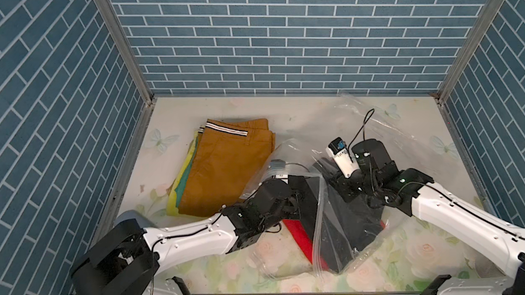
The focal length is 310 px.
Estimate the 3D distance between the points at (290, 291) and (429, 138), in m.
0.705
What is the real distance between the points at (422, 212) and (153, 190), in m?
0.776
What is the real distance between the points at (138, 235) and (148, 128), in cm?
73.9
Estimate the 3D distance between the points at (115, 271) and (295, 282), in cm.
48.3
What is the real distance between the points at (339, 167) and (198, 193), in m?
0.395
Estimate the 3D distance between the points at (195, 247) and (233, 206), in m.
0.161
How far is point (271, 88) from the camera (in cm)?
125.4
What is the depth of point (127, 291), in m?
0.415
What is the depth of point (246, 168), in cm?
91.6
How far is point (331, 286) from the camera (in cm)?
79.8
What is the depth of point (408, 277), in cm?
82.0
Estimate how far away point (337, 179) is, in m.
0.733
